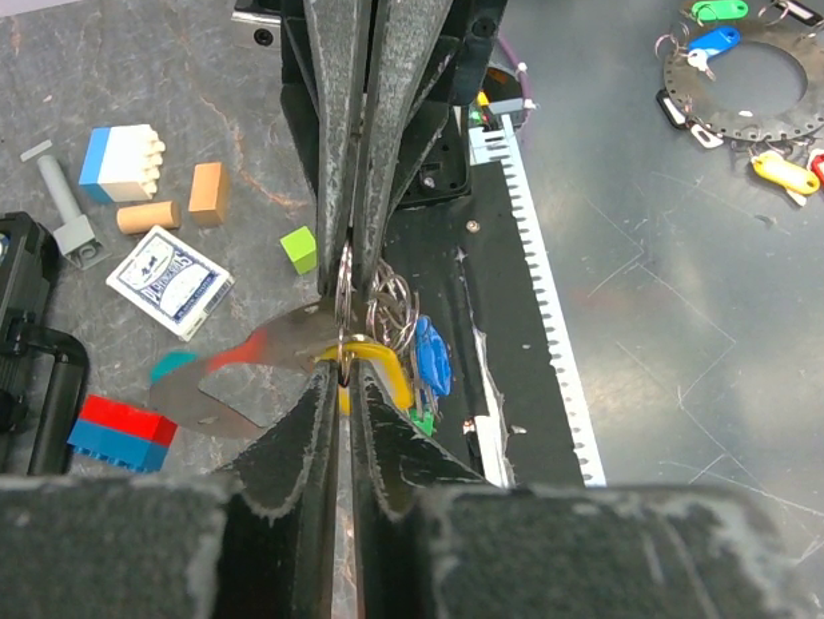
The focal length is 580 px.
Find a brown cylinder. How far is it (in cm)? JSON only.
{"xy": [159, 214], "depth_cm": 50.6}
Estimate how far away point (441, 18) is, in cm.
12.2
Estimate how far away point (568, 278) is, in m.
0.451
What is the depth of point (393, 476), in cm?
7.6
